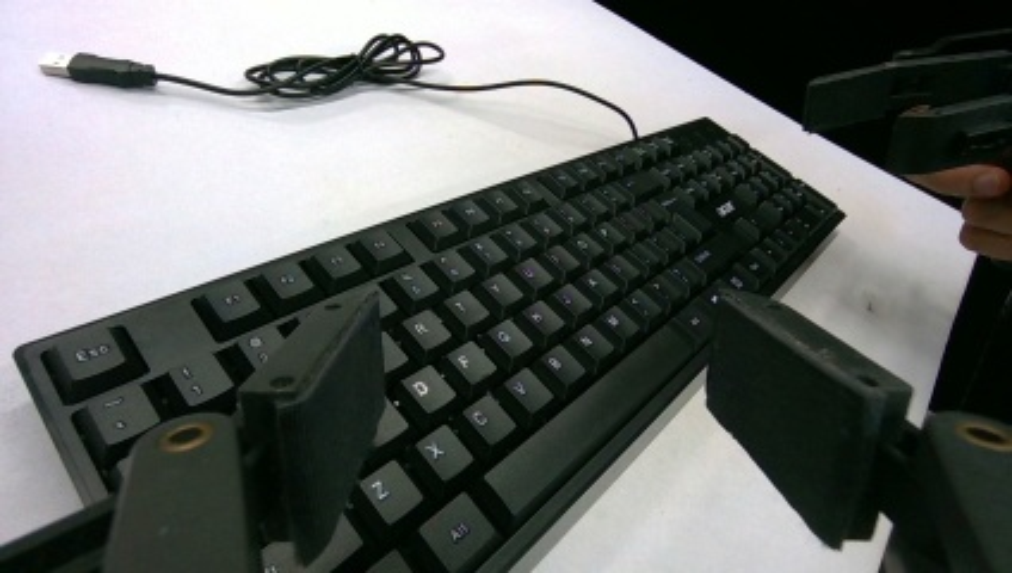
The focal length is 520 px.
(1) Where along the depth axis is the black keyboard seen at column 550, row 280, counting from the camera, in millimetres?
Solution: 215 mm
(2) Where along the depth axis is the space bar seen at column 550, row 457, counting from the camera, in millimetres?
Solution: 163 mm
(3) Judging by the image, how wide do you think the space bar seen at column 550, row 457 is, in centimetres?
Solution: 1.6 cm
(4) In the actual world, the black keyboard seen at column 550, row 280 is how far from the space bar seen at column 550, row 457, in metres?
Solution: 0.077 m
